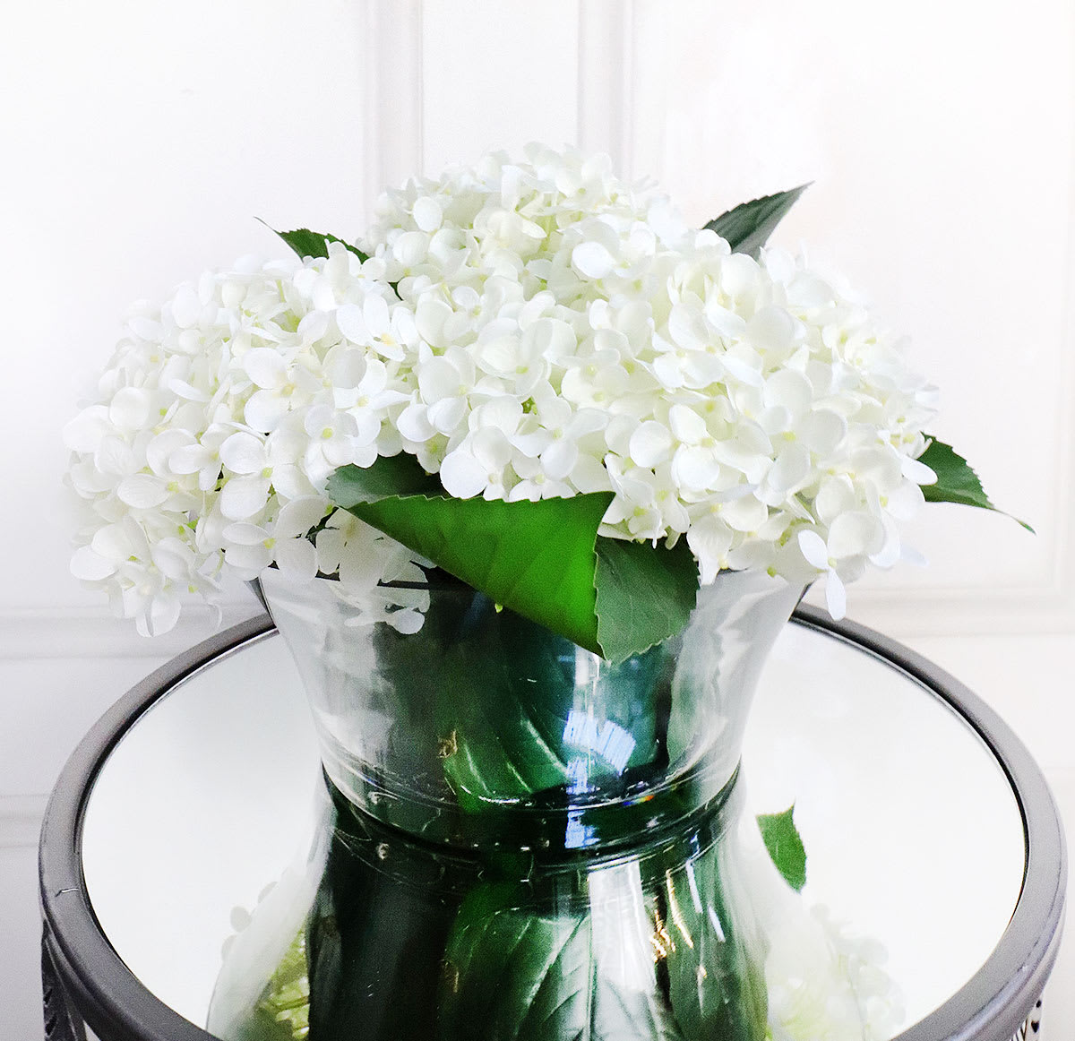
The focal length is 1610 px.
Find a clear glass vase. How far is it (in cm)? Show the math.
Pixel: (523, 713)
Endpoints: (313, 709), (743, 718)
Size in pixels = √((743 − 313)² + (718 − 709)²) = 430 px
Actual size ≈ 16.9 cm
Depth = focal length × actual size / size in pixels = 1610 × 16.9 / 430 = 63.3 cm
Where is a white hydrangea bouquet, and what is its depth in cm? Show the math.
Pixel: (504, 411)
Endpoints: (65, 430), (930, 391)
Size in pixels = √((930 − 65)² + (430 − 391)²) = 866 px
Actual size ≈ 29.3 cm
Depth = focal length × actual size / size in pixels = 1610 × 29.3 / 866 = 54.5 cm
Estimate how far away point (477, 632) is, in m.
0.592
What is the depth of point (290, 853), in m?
0.738
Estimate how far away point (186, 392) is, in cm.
55.5
